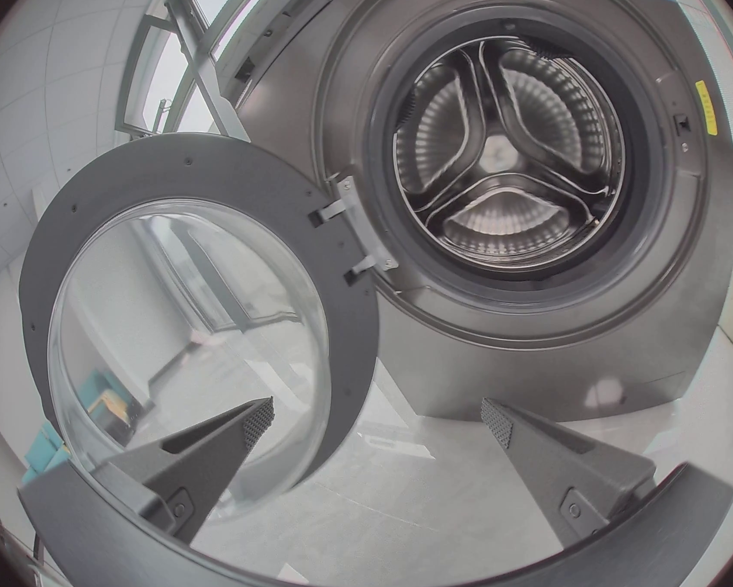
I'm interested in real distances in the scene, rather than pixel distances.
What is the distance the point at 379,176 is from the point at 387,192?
0.068 ft

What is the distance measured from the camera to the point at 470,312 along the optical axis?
0.918 feet

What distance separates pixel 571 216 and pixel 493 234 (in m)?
0.179

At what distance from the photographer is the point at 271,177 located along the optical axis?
20.2cm

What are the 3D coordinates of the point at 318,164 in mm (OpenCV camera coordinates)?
(-61, -163, 257)

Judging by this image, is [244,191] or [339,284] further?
[339,284]

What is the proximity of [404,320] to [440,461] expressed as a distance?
327 mm

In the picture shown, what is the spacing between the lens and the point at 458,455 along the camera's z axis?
379 mm

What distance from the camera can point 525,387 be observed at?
298mm

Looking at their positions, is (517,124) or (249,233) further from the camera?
(517,124)

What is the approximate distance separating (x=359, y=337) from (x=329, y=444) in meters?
0.142

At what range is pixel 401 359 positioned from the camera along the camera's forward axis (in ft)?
1.305

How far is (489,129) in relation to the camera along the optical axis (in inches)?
13.29

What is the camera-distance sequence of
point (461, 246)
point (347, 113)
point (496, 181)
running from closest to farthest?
point (347, 113), point (496, 181), point (461, 246)

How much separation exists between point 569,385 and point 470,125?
0.494 m

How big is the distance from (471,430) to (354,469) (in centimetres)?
28.6

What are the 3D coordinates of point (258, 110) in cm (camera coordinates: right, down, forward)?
(-15.1, -25.2, 23.7)

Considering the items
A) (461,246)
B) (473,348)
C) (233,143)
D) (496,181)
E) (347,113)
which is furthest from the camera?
(461,246)

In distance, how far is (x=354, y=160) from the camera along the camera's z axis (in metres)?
0.238

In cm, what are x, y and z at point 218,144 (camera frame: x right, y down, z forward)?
(-14.7, -14.7, 17.1)

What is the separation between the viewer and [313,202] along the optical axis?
8.94 inches

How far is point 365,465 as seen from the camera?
45.5 centimetres

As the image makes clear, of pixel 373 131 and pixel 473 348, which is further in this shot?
pixel 473 348
